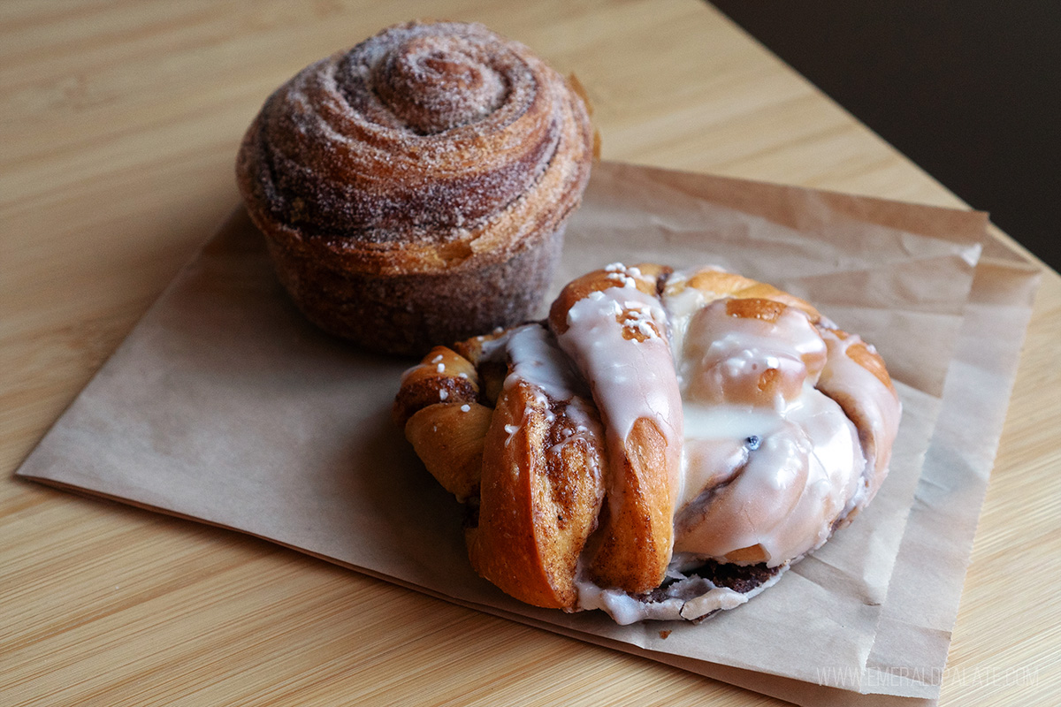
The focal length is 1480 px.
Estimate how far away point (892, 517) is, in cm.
37.8
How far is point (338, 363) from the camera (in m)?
0.423
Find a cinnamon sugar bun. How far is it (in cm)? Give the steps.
Pixel: (652, 442)
Edge pixels: (423, 459), (898, 413)
Span in pixels = √((898 − 423)² + (459 − 413)²) = 477 px
Actual span ≈ 11.5 cm
Distance from the camera = focal length × actual span ÷ span in pixels = 1480 × 11.5 ÷ 477 = 35.7 cm
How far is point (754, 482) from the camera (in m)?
0.347
